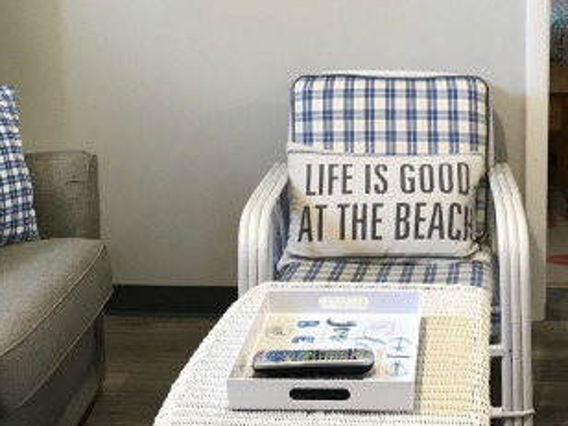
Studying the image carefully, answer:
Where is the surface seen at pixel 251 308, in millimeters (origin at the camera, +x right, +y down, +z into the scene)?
(-62, 189, 2431)

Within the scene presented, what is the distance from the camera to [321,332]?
7.40ft

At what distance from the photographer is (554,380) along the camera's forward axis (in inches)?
129

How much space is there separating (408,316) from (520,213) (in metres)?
0.73

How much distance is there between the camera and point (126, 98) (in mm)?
3662

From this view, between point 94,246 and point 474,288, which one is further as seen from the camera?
point 94,246

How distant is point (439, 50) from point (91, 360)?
1.31m

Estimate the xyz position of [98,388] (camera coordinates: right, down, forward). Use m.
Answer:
(-0.48, 0.45, 3.25)

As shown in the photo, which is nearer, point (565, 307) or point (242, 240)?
point (242, 240)

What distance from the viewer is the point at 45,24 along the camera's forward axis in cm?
363

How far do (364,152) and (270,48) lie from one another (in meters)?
0.56

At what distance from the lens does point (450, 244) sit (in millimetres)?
3010

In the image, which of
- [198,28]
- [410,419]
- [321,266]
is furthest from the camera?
[198,28]

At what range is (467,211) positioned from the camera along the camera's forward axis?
303 centimetres

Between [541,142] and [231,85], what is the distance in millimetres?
934

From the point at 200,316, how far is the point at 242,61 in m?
0.81

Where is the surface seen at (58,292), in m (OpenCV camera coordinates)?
(-0.50, 0.17, 2.75)

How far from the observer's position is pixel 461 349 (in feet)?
7.22

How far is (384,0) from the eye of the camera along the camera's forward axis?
11.4ft

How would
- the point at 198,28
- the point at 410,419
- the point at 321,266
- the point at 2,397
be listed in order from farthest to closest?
the point at 198,28, the point at 321,266, the point at 2,397, the point at 410,419

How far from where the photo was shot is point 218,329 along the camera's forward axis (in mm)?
2351

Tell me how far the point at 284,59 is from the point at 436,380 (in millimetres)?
1675
